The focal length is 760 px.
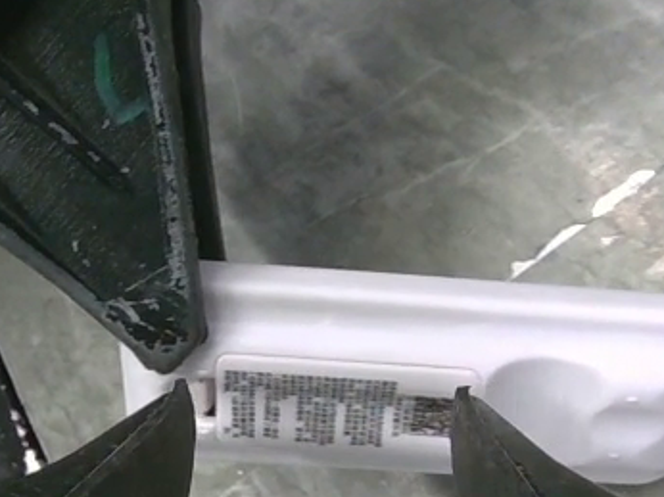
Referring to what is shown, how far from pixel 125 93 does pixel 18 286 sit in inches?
6.40

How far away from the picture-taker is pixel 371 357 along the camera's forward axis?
15.5 cm

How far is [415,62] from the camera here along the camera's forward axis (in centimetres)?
23.8

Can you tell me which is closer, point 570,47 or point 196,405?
point 196,405

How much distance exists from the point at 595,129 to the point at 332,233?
0.082 metres

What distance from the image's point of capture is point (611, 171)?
207 millimetres

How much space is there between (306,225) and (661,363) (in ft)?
0.392

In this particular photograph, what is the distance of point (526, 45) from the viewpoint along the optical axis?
225mm

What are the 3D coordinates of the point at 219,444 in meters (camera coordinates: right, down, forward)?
(-0.025, 0.043, 0.163)

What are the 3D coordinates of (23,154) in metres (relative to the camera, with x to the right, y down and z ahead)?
(-0.060, -0.018, 0.150)

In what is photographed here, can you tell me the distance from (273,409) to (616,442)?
76 millimetres

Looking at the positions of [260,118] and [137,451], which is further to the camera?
[260,118]

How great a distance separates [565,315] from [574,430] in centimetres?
2.6

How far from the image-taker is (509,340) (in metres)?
0.155

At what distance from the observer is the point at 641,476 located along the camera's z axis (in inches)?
6.61

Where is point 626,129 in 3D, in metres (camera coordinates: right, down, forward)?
(0.081, -0.032, 0.208)

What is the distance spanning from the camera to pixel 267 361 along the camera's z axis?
0.154m

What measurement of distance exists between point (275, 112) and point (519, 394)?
0.136m

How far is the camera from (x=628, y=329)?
157mm

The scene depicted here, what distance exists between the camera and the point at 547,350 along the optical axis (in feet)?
0.510

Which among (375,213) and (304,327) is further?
(375,213)

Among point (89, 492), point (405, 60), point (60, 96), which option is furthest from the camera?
point (405, 60)

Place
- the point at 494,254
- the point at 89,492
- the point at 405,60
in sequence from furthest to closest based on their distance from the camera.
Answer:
the point at 405,60 > the point at 494,254 > the point at 89,492
